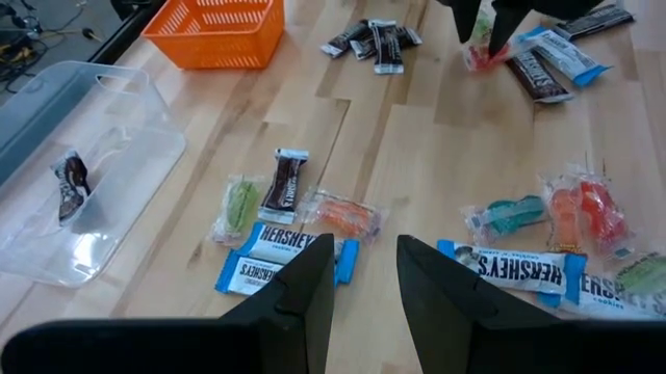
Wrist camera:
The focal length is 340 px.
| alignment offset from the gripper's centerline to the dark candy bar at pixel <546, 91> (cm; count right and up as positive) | (18.5, 3.5) |
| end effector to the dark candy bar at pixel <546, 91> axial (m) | 0.227 |
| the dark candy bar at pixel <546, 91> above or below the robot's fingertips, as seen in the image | above |
